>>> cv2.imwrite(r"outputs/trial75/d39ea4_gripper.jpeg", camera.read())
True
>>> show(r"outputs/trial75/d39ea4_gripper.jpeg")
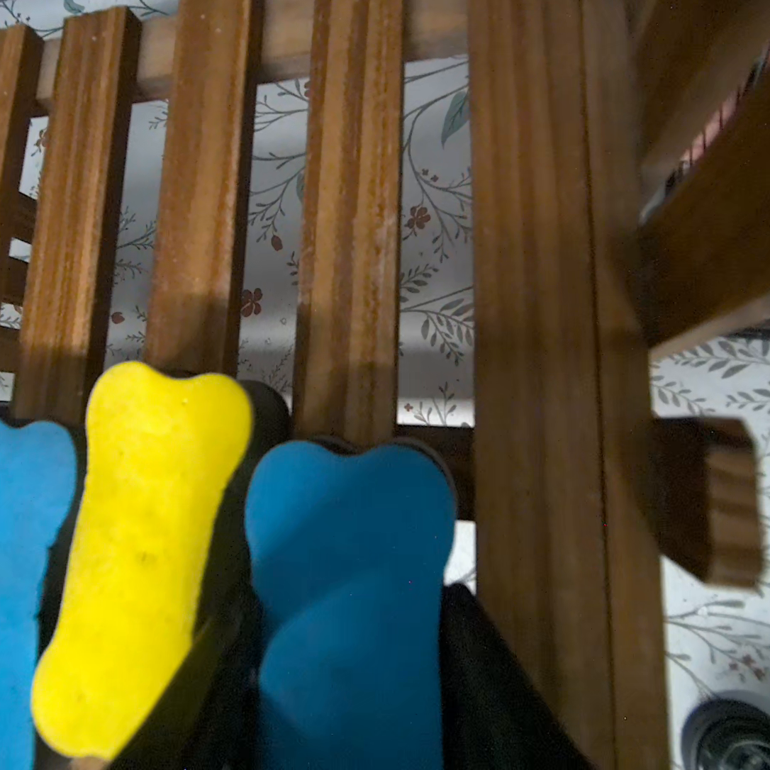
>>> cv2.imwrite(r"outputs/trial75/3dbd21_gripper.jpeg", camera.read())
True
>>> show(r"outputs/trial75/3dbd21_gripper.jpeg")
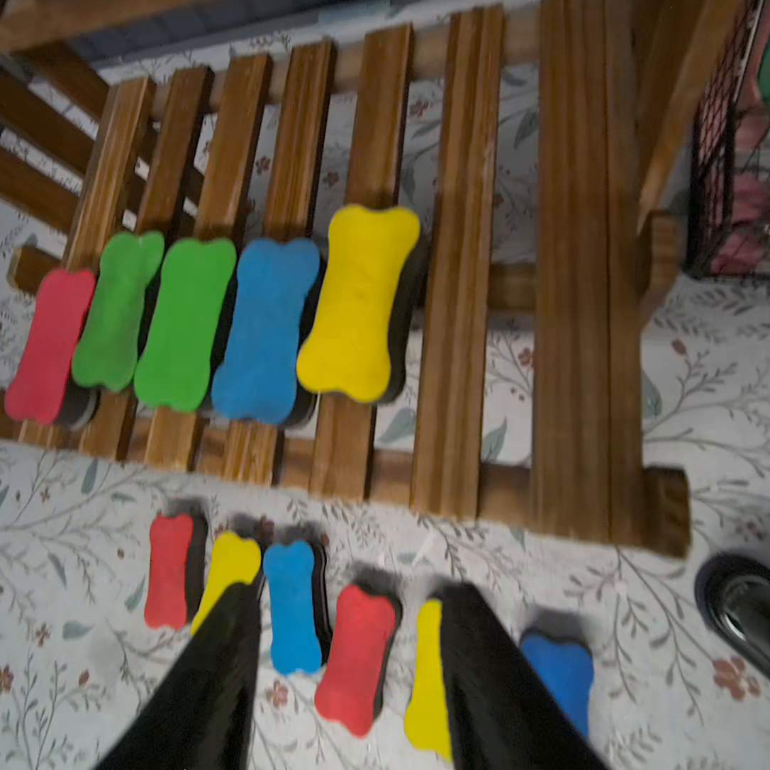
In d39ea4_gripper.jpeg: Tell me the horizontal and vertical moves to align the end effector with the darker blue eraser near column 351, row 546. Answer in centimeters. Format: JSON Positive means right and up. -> {"right_cm": -0.1, "up_cm": 2.1}
